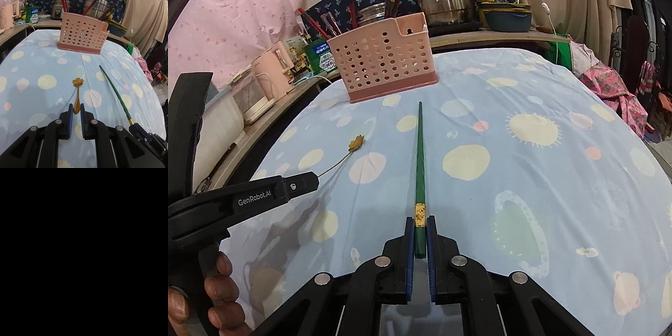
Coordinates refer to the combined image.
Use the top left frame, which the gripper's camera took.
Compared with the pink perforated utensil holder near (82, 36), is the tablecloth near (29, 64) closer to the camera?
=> yes
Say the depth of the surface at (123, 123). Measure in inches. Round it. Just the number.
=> 7
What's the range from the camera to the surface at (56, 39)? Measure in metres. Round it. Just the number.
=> 0.33
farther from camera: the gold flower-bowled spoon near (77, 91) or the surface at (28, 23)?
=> surface at (28, 23)
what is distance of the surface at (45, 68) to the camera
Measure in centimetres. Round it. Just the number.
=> 21
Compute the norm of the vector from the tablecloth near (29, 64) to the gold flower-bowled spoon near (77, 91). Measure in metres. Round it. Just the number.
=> 0.16
